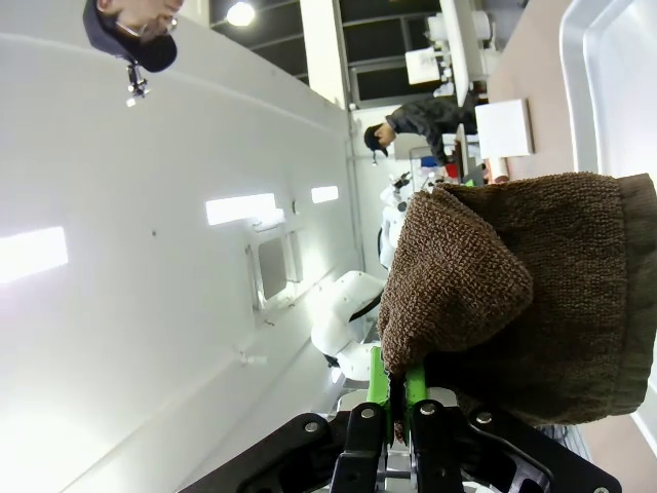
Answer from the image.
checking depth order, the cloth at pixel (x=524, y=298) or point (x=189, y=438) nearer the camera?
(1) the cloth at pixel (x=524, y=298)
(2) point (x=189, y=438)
1

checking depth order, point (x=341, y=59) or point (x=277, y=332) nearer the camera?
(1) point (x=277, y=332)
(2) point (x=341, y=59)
1

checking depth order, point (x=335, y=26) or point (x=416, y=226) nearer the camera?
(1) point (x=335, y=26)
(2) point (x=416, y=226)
2

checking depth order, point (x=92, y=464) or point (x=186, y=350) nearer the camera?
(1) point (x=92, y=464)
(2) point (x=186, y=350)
1

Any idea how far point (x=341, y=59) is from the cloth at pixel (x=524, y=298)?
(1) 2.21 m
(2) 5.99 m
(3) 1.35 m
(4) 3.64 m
2

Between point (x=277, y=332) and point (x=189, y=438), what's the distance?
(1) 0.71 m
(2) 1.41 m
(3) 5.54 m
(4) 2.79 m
2

